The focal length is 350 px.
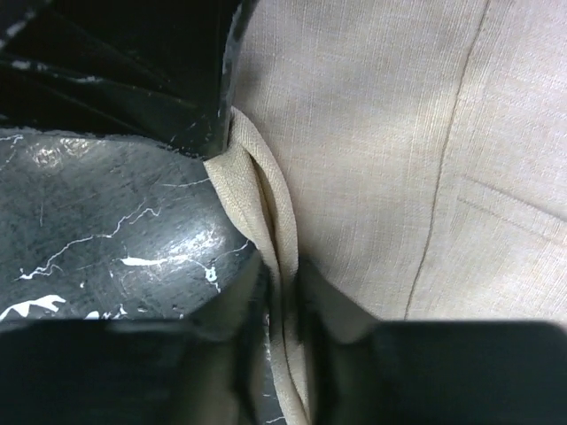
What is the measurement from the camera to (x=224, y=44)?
6.9 cm

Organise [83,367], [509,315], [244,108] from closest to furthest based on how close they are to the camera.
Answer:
[83,367]
[244,108]
[509,315]

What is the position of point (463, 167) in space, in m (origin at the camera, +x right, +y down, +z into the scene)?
(0.075, -0.021, 0.147)

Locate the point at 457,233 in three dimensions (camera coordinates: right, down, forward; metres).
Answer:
(0.076, 0.008, 0.153)

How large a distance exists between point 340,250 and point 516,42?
0.109 meters

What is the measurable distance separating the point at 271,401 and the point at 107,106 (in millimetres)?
149

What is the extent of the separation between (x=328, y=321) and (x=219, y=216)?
0.280 feet

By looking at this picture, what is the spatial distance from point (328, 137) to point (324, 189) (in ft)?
0.070

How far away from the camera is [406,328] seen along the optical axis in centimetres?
3.3

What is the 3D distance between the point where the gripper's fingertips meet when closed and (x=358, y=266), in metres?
0.034

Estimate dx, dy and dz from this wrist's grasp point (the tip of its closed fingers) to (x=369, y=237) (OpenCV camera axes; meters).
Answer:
(0.038, -0.010, 0.002)

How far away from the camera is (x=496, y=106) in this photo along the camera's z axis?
0.465 feet

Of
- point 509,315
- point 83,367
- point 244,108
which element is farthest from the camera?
point 509,315

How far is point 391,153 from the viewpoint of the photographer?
5.68 inches

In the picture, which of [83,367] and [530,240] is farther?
[530,240]

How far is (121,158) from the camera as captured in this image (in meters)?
0.143

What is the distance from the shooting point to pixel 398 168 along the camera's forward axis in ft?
0.478

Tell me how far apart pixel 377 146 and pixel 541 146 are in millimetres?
71

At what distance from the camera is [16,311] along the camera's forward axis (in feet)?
0.501

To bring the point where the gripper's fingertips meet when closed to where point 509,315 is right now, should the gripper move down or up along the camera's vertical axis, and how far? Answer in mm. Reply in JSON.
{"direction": "down", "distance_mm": 28}

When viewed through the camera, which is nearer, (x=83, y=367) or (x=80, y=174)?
(x=83, y=367)

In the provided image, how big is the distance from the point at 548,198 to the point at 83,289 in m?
0.209

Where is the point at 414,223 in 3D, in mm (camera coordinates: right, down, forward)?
(56, 3, 151)

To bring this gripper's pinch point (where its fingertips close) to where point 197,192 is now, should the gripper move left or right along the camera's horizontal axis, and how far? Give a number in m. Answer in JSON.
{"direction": "left", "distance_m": 0.036}

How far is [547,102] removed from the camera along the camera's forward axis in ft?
0.467

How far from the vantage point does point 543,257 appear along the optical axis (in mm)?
155
